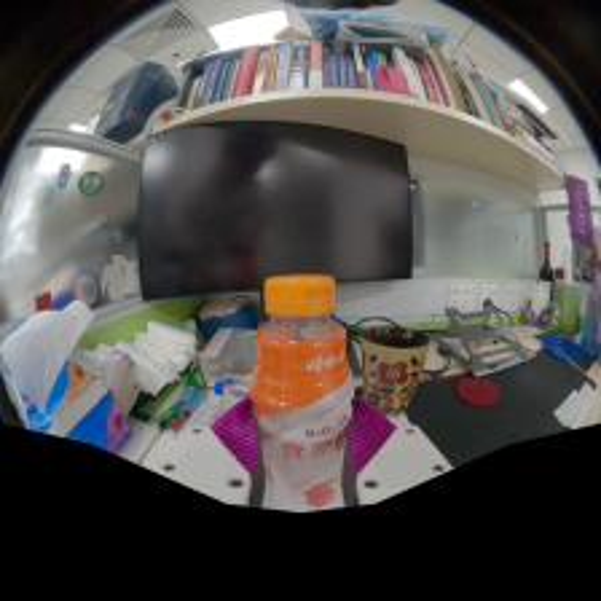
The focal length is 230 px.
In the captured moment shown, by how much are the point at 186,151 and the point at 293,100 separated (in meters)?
0.206

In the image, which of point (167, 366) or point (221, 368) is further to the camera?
point (221, 368)

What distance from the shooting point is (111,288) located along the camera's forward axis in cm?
28.2

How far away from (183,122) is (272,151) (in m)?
0.188

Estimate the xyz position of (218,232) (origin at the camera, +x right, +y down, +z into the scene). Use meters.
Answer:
(-0.141, -0.114, 0.369)

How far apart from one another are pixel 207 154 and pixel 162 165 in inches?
3.46

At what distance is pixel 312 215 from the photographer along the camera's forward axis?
1.333 feet

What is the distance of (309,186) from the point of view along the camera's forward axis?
393 mm

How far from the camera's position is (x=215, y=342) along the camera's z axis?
400 mm

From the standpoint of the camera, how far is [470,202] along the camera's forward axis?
1.650 feet

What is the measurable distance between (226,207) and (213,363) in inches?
10.24

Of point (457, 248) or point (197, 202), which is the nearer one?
point (197, 202)

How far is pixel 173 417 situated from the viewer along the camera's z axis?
0.251 meters

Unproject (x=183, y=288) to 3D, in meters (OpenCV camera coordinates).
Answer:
(-0.206, -0.019, 0.371)

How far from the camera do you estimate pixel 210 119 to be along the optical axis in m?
0.304

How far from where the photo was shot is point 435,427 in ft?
0.752

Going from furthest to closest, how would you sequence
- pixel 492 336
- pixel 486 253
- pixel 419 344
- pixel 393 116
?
pixel 486 253 > pixel 492 336 > pixel 393 116 > pixel 419 344

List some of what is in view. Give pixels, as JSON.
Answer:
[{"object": "cluttered desk", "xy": [511, 403]}]
